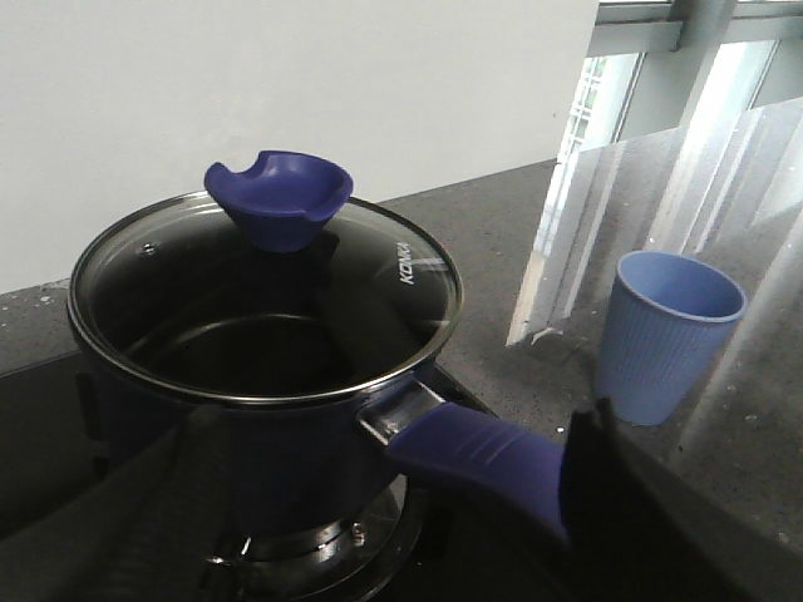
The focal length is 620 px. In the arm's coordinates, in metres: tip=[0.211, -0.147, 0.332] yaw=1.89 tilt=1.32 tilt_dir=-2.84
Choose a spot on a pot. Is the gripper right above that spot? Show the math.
Pot: at (163, 306)
Going straight down, the gripper lands: below the image
Gap right in the image: about -0.089 m
Gap up in the image: about 0.124 m
Image right, in the arm's axes = (cos(yaw), sin(yaw)) = (cos(1.89), sin(1.89)) = (-0.314, 0.949)
Image up, in the arm's axes = (-sin(yaw), cos(yaw)) = (-0.949, -0.314)
Move = gap right * image right + gap up * image up = -0.089 * (-0.314, 0.949) + 0.124 * (-0.949, -0.314) = (-0.090, -0.123) m
Goal = tip + move = (0.211, -0.147) + (-0.090, -0.123) = (0.121, -0.270) m
Length of the move = sqrt((-0.090)^2 + (-0.123)^2) = 0.152 m
Lined up (within 0.02 m)? 0.152 >= 0.02, so no
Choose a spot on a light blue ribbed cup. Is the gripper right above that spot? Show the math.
Light blue ribbed cup: at (665, 354)
Going straight down, the gripper lands: below the image
Gap right in the image: about 0.184 m
Gap up in the image: about 0.217 m
Image right, in the arm's axes = (cos(yaw), sin(yaw)) = (cos(1.89), sin(1.89)) = (-0.314, 0.949)
Image up, in the arm's axes = (-sin(yaw), cos(yaw)) = (-0.949, -0.314)
Move = gap right * image right + gap up * image up = 0.184 * (-0.314, 0.949) + 0.217 * (-0.949, -0.314) = (-0.264, 0.106) m
Goal = tip + move = (0.211, -0.147) + (-0.264, 0.106) = (-0.053, -0.041) m
Length of the move = sqrt((-0.264)^2 + 0.106^2) = 0.284 m
Lined up (within 0.02 m)? 0.284 >= 0.02, so no
